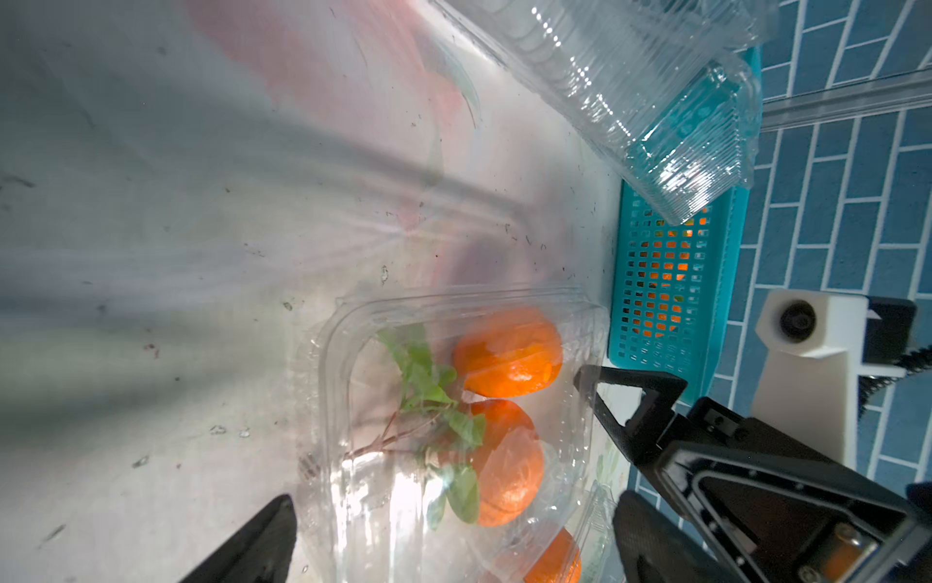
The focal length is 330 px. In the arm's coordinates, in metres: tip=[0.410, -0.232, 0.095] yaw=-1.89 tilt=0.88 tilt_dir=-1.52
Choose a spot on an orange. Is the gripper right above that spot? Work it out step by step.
Orange: pixel (558, 565)
Going straight down, the gripper lands at: (326, 407)
Error right in the image ~ 0.167 m
Error up in the image ~ -0.182 m
Image right, in the arm's axes = (cos(yaw), sin(yaw)) = (cos(-1.89), sin(-1.89)) = (-0.314, -0.949)
Image up, in the arm's axes = (-sin(yaw), cos(yaw)) = (0.949, -0.314)
Move = error right * image right + error up * image up = 0.167 * (-0.314, -0.949) + (-0.182) * (0.949, -0.314) = (-0.225, -0.101) m
Target = tip + move = (0.410, -0.232) + (-0.225, -0.101) = (0.185, -0.333) m
Length of the move = sqrt((-0.225)**2 + (-0.101)**2) = 0.247 m
Lined up (within 0.02 m)? 0.247 >= 0.02, so no
